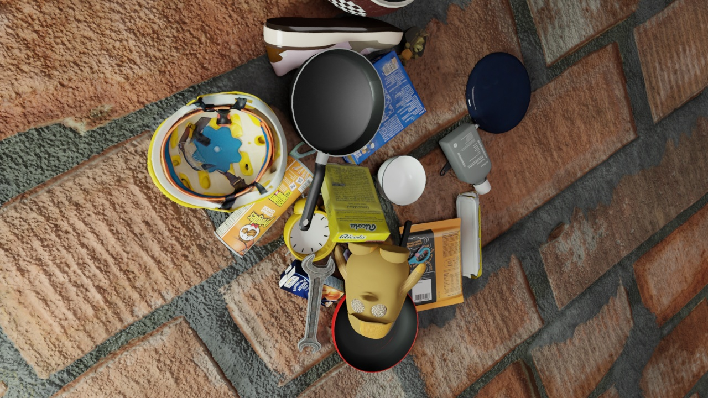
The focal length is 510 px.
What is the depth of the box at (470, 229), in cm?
125.7
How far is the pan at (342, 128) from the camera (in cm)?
98.4
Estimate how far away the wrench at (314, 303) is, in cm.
108.5
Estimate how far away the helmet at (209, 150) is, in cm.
93.9
